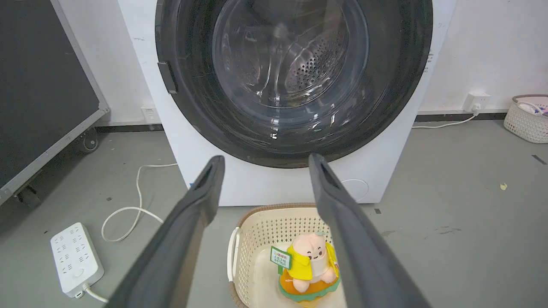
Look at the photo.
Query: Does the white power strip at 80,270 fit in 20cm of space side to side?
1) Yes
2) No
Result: 1
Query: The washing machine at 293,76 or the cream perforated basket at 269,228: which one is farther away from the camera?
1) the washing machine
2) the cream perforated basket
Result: 2
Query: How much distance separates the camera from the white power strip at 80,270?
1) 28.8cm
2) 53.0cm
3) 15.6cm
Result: 2
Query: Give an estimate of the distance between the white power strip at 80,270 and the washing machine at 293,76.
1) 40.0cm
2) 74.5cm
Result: 2
